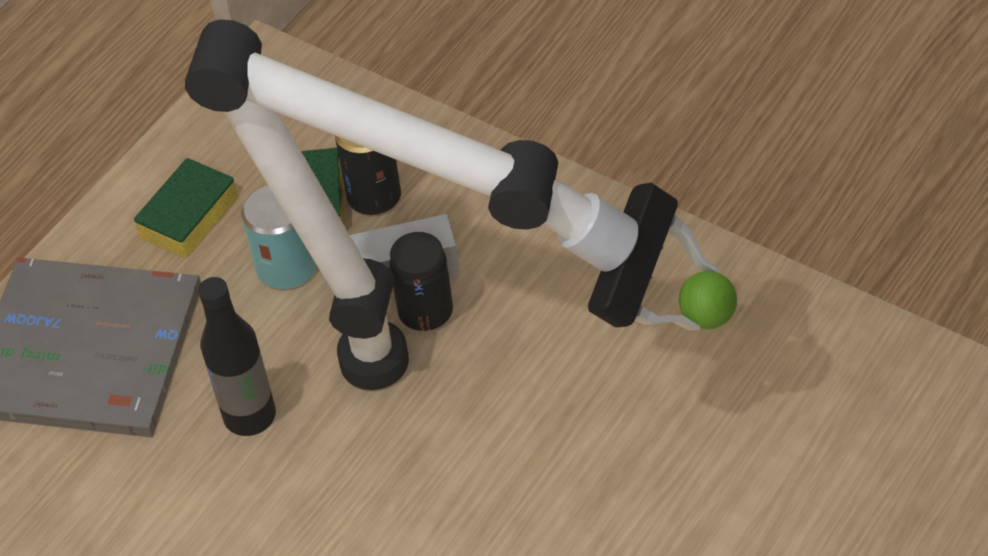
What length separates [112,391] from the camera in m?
2.27

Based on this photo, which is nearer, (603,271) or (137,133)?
(603,271)

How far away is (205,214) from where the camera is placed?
2.40 m

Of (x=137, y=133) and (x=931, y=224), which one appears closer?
(x=931, y=224)

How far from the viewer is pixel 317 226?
81.56 inches

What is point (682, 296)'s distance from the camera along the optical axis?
81.82 inches

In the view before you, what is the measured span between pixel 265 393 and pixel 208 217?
295 mm

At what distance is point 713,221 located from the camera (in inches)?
134.90

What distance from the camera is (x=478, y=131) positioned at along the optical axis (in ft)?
8.18

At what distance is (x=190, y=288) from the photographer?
7.702 ft

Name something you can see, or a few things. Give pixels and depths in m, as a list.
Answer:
- jar [420,281]: 2.238 m
- sponge [185,207]: 2.403 m

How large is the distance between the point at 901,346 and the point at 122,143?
179.6 cm

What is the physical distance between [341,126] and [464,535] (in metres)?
0.48

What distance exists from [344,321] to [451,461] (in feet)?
0.64

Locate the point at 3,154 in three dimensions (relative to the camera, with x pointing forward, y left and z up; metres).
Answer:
(3.629, 0.880, 0.222)

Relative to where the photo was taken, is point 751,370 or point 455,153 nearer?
point 455,153

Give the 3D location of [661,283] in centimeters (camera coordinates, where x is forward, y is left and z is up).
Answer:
(233.2, -19.3, -0.7)

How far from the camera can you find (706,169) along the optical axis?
3497 mm
